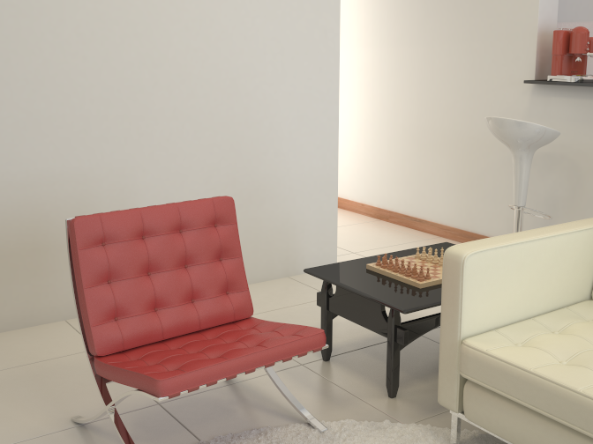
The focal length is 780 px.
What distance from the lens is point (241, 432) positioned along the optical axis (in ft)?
9.69

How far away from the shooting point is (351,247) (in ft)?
18.4

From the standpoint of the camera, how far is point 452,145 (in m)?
5.71

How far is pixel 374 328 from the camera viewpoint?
3.27 metres

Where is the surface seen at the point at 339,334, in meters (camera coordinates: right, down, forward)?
(0.21, 0.56, 3.93)

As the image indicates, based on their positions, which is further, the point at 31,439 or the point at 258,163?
the point at 258,163

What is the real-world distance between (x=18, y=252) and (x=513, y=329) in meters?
2.46

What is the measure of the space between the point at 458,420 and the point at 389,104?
12.5ft

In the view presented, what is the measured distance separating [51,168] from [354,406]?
1.94 meters

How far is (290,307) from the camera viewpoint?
4326 millimetres

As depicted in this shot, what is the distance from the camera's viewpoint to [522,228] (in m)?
4.84

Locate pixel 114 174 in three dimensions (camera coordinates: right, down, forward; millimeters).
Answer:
(-961, -250, 4128)

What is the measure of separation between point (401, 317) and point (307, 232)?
3.26 ft

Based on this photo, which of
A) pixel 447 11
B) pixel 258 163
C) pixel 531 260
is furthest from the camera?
pixel 447 11

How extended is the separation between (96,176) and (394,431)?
2075 mm

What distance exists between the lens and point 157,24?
410cm

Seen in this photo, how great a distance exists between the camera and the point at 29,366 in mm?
3551

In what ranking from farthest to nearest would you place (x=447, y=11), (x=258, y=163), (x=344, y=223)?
(x=344, y=223) > (x=447, y=11) > (x=258, y=163)

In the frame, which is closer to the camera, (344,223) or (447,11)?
(447,11)

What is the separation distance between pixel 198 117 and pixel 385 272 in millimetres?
1512

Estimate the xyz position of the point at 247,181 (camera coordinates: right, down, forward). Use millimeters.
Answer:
(-288, -237, 4594)

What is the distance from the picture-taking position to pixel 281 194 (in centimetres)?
475
